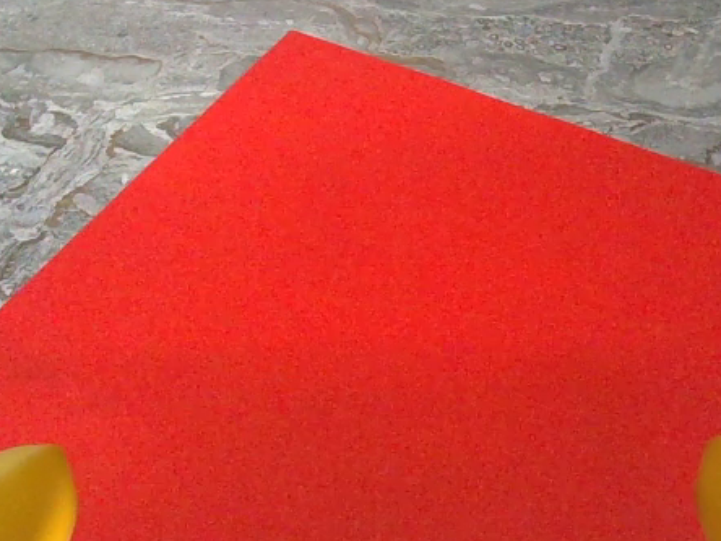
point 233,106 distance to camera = 23.1 cm
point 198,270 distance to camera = 18.9 cm
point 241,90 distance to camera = 23.6 cm
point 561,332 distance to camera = 17.6 cm
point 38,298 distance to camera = 18.4 cm
